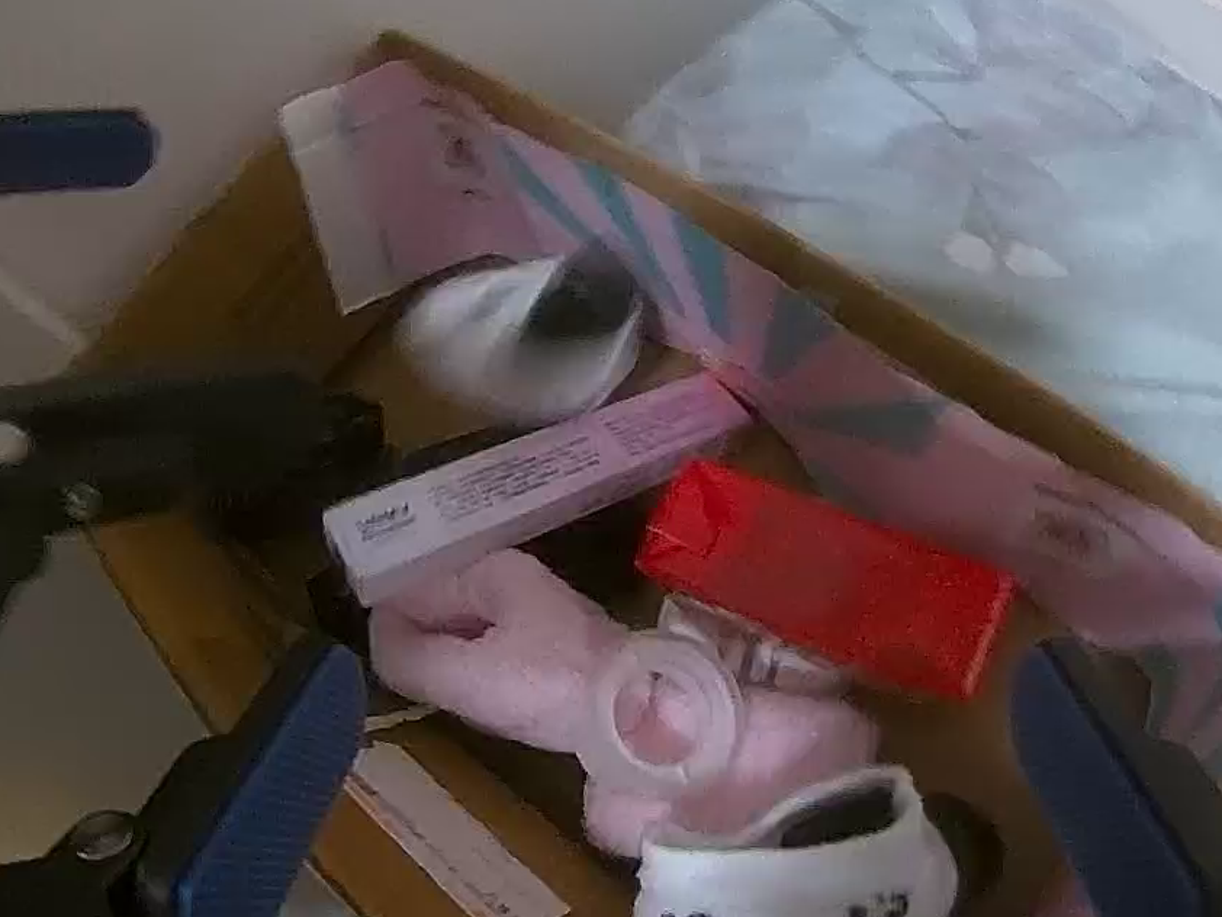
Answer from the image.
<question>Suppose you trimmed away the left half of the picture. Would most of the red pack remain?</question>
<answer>Yes</answer>
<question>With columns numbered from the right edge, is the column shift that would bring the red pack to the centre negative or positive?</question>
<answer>Positive</answer>
